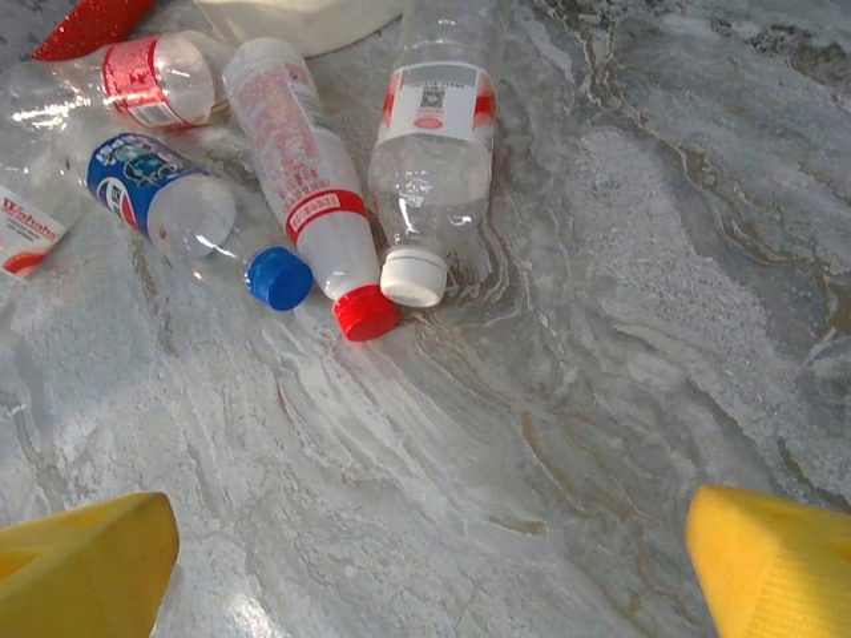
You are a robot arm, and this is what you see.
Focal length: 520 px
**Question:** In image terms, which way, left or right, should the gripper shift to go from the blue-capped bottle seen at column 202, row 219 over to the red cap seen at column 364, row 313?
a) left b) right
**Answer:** b) right

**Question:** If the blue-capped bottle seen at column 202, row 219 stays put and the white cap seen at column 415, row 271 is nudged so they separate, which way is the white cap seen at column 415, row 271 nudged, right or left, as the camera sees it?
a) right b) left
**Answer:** a) right

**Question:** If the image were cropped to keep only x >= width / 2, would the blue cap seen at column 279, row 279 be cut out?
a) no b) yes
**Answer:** b) yes

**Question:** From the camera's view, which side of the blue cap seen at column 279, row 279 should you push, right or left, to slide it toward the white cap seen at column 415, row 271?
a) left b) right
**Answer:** a) left

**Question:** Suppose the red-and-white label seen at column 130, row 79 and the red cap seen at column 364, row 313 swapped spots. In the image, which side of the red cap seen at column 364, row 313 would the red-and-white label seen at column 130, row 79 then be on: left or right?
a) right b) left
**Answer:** a) right

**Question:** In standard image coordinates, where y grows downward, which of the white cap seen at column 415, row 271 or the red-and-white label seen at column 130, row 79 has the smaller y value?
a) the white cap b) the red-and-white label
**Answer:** b) the red-and-white label

